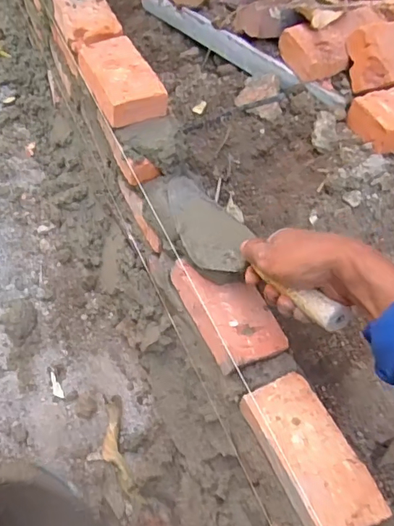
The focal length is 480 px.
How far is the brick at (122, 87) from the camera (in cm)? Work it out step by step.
Edge pixels: (100, 41), (144, 120)
Physical span ≈ 12.9 cm
Span in the image = √((144 - 100)² + (120 - 41)²) = 90 px
Depth = focal length · physical span / span in the image = 480 · 12.9 / 90 = 68.8 cm
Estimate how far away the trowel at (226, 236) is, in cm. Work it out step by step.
Edge pixels: (167, 181), (345, 327)
Physical span ≈ 26.2 cm
Span in the image = √((345 - 167)² + (327 - 181)²) = 230 px
Depth = focal length · physical span / span in the image = 480 · 26.2 / 230 = 54.7 cm
